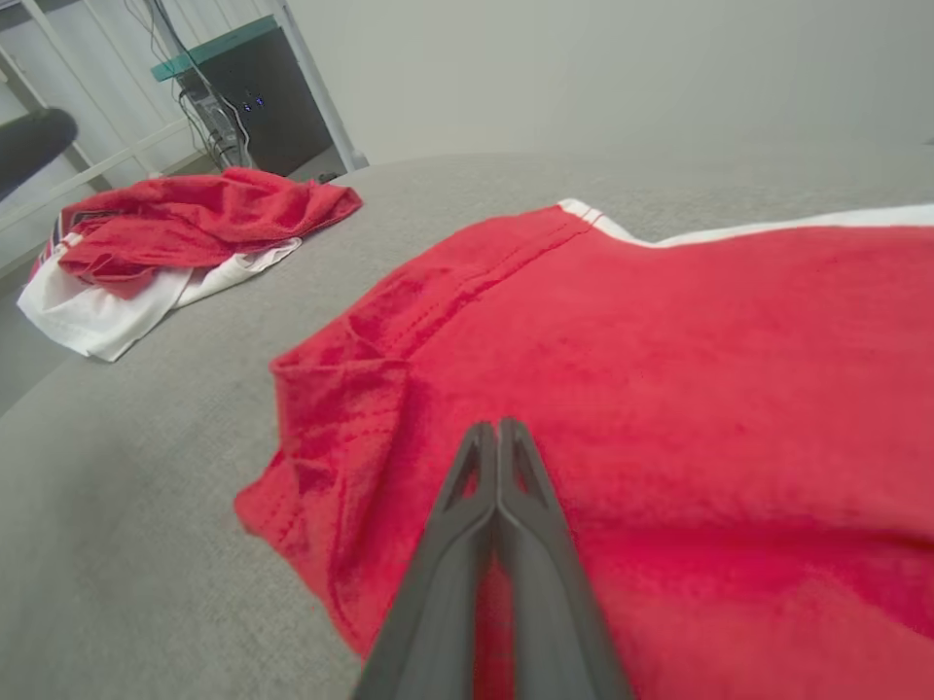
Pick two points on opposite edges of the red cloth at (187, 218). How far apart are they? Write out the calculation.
Real size ≈ 17.5 cm
Endpoints: (62, 264), (293, 181)
Size in the image = √((293 - 62)² + (264 - 181)²) = 245 px
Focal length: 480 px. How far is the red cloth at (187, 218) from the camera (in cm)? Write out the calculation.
Depth = focal length · real size / size in the image = 480 · 17.5 / 245 = 34.3 cm
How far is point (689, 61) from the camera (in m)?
0.543
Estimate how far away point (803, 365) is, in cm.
9.3
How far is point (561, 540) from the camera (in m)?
0.072
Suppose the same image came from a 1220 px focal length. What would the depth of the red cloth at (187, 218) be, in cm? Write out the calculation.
Depth = focal length · real size / size in the image = 1220 · 17.5 / 245 = 87.1 cm
